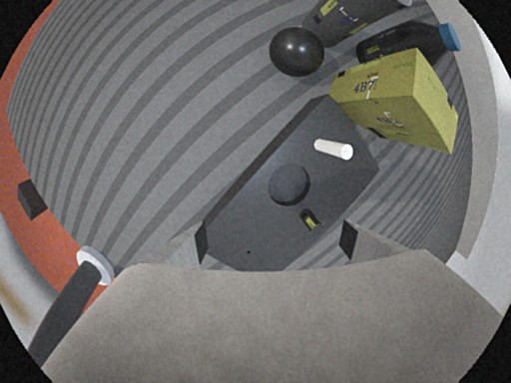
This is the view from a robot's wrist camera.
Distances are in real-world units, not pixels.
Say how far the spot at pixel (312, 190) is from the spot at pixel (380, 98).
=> 11.1 cm.
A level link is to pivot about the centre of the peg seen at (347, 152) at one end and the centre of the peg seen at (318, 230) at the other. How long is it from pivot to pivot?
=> 7.5 cm.
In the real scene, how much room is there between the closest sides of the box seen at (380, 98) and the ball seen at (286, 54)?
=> 3.3 cm.
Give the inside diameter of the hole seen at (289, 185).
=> 4.4 cm.
